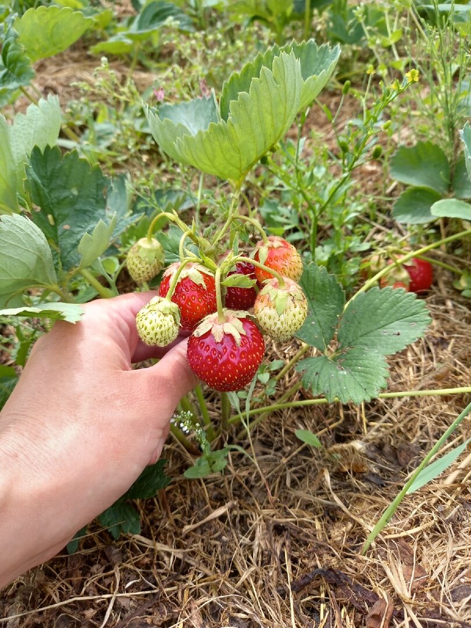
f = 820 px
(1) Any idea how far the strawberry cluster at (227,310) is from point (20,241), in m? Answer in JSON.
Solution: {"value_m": 0.092}
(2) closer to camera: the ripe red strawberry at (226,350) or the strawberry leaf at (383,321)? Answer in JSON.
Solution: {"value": "ripe red strawberry"}
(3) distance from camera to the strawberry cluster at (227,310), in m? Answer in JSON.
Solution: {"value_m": 0.351}
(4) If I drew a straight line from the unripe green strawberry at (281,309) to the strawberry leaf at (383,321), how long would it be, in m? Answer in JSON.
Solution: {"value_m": 0.089}
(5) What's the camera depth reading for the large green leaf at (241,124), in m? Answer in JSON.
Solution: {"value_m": 0.326}
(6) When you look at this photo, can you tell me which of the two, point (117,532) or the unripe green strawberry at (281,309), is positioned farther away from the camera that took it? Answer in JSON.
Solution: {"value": "point (117,532)"}
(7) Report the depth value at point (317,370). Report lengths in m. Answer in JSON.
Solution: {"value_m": 0.389}
